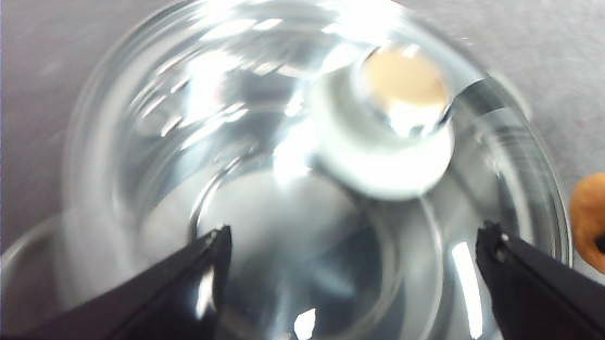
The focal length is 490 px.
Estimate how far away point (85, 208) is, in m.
0.188
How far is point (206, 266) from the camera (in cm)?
11.2
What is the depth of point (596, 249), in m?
0.273
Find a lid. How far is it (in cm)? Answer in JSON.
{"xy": [349, 209], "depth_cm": 36.2}
